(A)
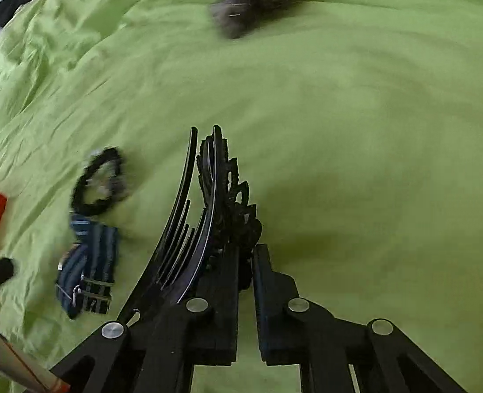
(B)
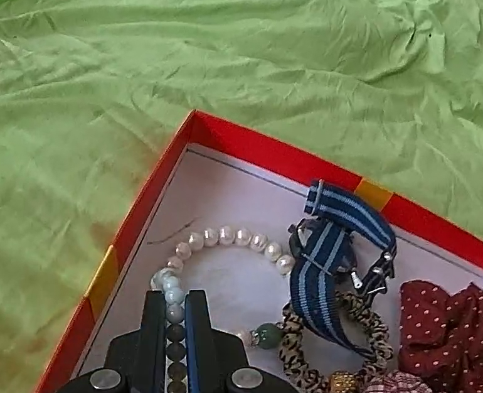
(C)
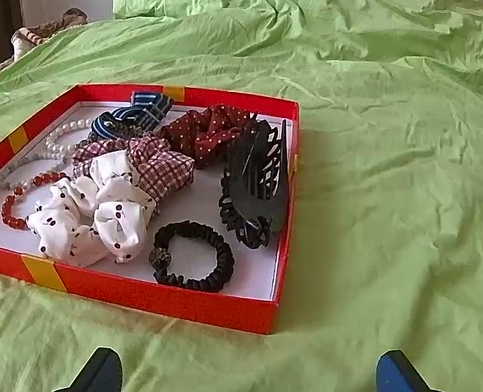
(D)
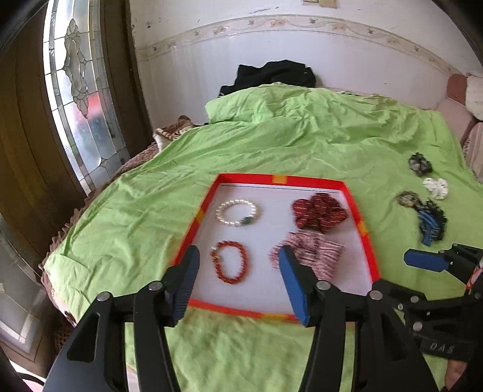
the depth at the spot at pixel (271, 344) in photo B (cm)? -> 16.2 cm
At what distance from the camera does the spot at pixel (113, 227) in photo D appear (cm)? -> 30.3 cm
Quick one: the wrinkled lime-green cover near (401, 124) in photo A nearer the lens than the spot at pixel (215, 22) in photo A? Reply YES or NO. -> YES
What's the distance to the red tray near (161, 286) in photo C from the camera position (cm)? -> 18.1 cm
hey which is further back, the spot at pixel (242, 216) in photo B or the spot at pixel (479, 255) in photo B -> The spot at pixel (479, 255) in photo B
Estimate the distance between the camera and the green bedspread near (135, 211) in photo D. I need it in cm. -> 33.5 cm
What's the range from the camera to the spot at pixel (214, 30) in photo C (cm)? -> 58.0 cm
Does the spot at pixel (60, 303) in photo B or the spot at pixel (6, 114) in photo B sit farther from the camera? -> The spot at pixel (6, 114) in photo B
